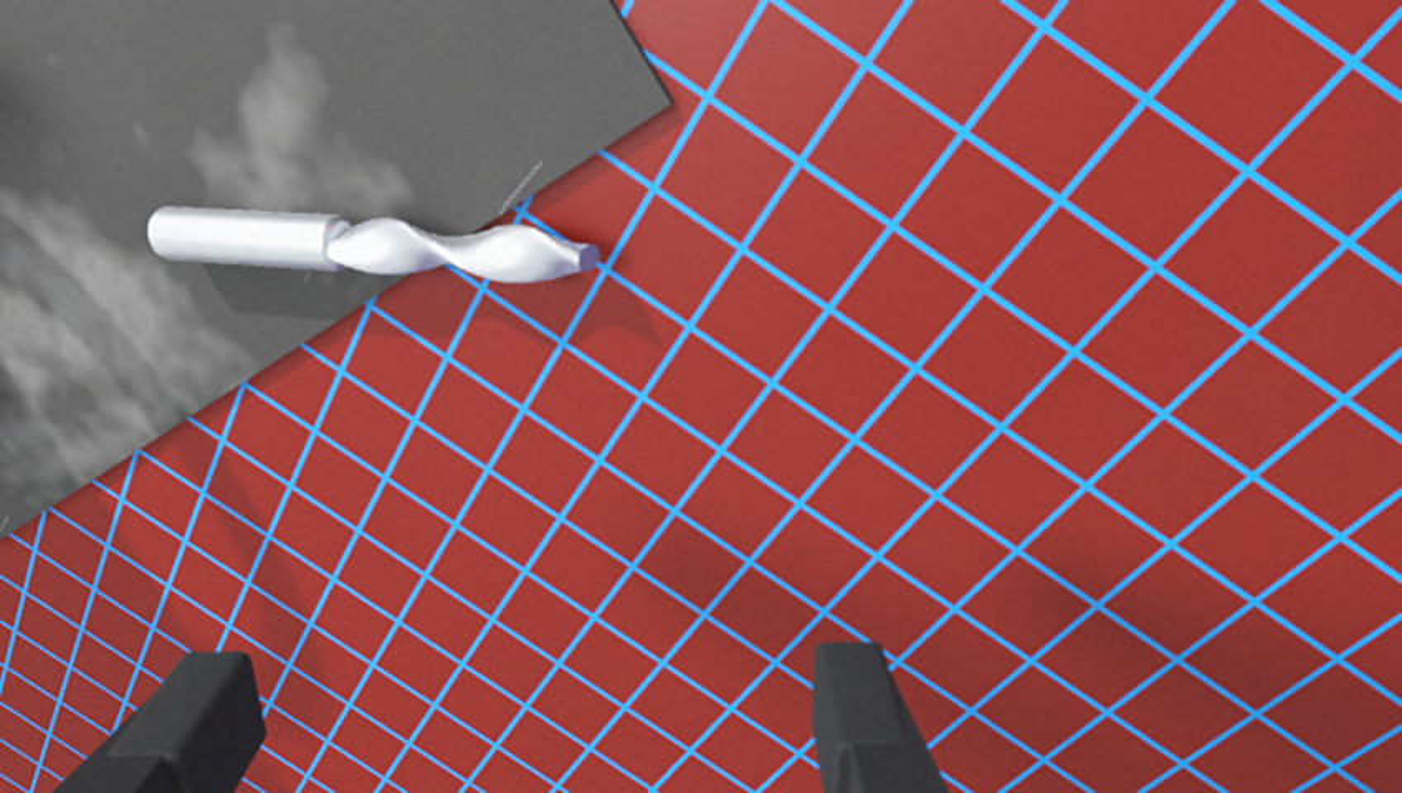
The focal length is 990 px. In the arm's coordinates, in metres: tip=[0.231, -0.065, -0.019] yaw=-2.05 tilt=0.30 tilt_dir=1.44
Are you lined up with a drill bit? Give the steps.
Drill bit: at (359, 245)
Going straight down, the gripper lands at: (681, 441)
Error right in the picture ≈ -0.052 m
Error up in the picture ≈ 0.035 m
Picture right, in the arm's axes = (cos(yaw), sin(yaw)) = (cos(-2.05), sin(-2.05)) = (-0.461, -0.887)
Picture up, in the arm's axes = (-sin(yaw), cos(yaw)) = (0.887, -0.461)
Move = error right * picture right + error up * picture up = -0.052 * (-0.461, -0.887) + 0.035 * (0.887, -0.461) = (0.055, 0.030) m
Target = tip + move = (0.231, -0.065) + (0.055, 0.030) = (0.286, -0.035) m
Length of the move = sqrt(0.055^2 + 0.030^2) = 0.063 m
Lined up (within 0.02 m)? 0.063 >= 0.02, so no
